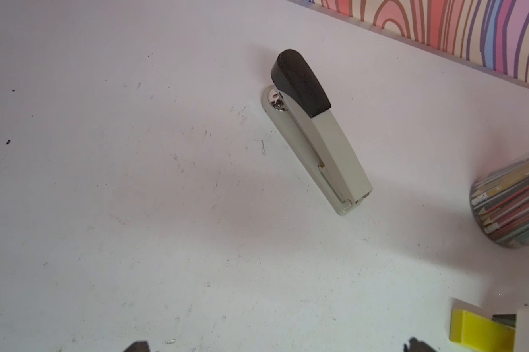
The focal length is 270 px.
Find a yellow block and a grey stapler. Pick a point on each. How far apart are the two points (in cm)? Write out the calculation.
Yellow block: at (487, 337), depth ~ 23.9 cm
Grey stapler: at (294, 100), depth ~ 24.1 cm
Offset in the image plane ~ 26.4 cm
Depth offset = 24.1 - 23.9 = 0.2 cm
Total distance = sqrt(offset in the image plane**2 + depth offset**2) = sqrt(26.4**2 + 0.2**2) = 26.4 cm
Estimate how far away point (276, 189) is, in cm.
26.0
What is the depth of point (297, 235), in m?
0.250
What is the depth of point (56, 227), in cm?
21.5
